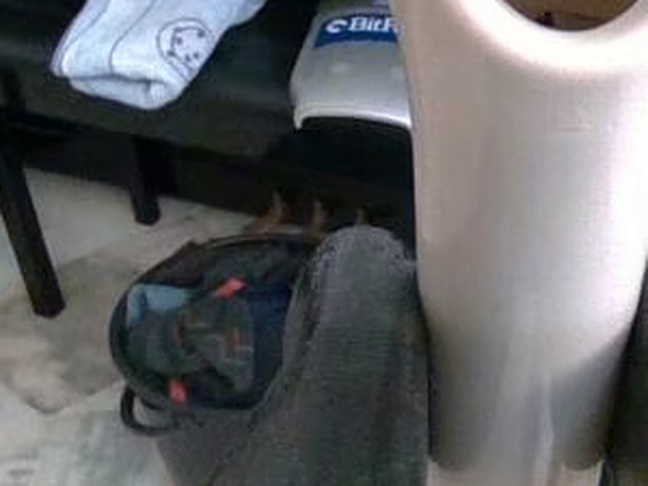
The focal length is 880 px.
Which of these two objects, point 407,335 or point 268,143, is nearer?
point 407,335

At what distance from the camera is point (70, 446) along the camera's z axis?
1.148 metres

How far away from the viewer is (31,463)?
3.709ft

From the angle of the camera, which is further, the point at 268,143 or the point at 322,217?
the point at 322,217

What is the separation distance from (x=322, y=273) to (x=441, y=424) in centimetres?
2.0

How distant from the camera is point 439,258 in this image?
0.076 metres

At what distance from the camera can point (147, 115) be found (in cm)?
102.1

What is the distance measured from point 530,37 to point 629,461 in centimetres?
4.3

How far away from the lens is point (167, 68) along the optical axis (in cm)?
91.6

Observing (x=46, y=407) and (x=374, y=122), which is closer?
(x=374, y=122)

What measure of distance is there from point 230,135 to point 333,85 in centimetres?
15.9

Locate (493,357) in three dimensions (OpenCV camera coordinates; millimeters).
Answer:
(15, 10, 77)

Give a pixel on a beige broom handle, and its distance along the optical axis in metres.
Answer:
(508, 214), 0.067 metres

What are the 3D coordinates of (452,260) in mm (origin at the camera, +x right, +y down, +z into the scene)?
(11, 1, 74)

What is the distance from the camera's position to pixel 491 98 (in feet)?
0.202

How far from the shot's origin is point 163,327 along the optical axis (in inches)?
36.29

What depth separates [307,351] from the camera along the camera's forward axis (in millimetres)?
76
